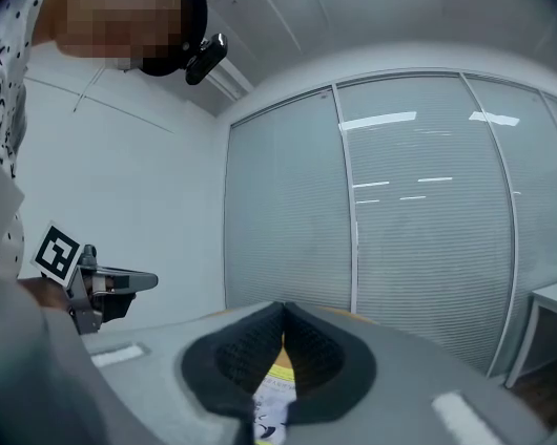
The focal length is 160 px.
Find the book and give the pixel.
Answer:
(271, 409)

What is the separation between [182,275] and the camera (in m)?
1.243

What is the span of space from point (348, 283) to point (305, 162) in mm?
874

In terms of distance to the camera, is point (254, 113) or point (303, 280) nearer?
point (303, 280)

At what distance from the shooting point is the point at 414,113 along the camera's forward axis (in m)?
0.733

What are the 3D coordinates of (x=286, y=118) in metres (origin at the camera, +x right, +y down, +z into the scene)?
(0.061, -0.898, 1.217)

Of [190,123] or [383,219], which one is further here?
[190,123]

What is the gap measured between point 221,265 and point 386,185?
1.422 m

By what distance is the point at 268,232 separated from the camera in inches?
46.47

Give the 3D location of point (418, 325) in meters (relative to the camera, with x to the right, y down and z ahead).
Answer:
(0.817, 0.605, 0.625)

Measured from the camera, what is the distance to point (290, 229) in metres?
1.096

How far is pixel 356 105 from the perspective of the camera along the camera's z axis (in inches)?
36.81

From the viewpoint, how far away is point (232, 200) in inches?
55.10

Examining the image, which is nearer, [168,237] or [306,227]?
[306,227]

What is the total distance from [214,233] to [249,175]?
62.6 centimetres

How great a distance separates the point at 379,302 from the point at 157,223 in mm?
1692

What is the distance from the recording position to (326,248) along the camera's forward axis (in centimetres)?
96.5

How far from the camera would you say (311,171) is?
1.062 meters
